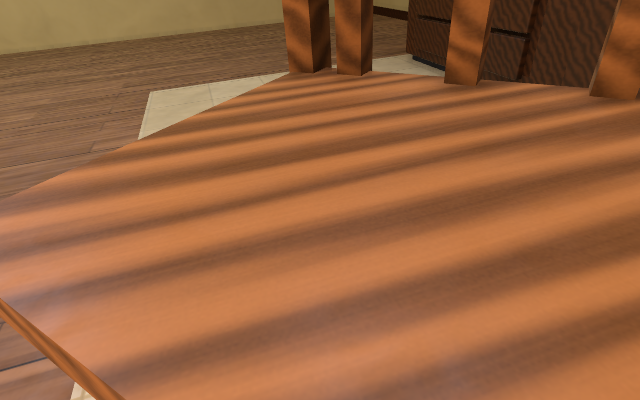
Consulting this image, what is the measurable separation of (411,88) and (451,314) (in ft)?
1.034

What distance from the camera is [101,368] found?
0.141 meters

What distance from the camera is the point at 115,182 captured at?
268 millimetres

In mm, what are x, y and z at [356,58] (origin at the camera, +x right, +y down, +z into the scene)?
(46, -178, 458)

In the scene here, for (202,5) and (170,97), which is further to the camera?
(202,5)

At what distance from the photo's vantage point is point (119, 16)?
13.054 feet

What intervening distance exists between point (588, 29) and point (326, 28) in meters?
1.273

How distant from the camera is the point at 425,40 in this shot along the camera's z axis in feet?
7.053

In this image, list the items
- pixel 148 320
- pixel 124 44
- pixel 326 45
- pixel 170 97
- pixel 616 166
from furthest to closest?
pixel 124 44
pixel 170 97
pixel 326 45
pixel 616 166
pixel 148 320

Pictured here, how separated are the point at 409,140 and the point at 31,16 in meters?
4.969

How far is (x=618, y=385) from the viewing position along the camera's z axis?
4.83 inches

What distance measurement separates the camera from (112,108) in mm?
1999

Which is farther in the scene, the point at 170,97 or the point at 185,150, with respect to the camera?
the point at 170,97

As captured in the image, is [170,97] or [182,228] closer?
[182,228]

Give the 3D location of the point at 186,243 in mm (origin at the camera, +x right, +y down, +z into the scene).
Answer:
(-74, 24, 202)

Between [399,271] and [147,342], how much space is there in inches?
4.50

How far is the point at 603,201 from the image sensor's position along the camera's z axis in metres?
0.210

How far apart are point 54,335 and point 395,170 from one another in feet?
0.689

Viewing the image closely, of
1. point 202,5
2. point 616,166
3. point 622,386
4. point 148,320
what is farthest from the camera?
point 202,5

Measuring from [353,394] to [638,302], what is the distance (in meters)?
0.125

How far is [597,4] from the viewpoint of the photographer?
4.034 feet

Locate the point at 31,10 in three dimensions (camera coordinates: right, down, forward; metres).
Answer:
(-2.963, -1.946, 3.727)

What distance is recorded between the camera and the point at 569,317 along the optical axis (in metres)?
0.146
